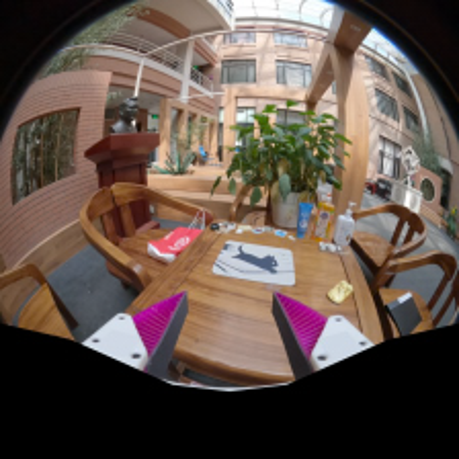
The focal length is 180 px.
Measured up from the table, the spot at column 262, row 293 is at 0 mm.
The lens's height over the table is 361 mm.
